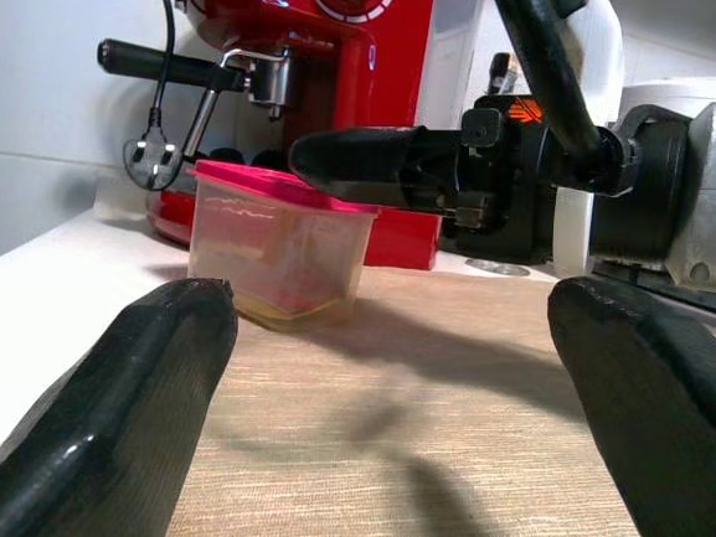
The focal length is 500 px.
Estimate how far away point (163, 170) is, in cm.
41.8
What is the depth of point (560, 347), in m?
0.101
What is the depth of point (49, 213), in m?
0.575
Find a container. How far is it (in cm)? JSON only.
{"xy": [282, 239], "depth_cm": 23.8}
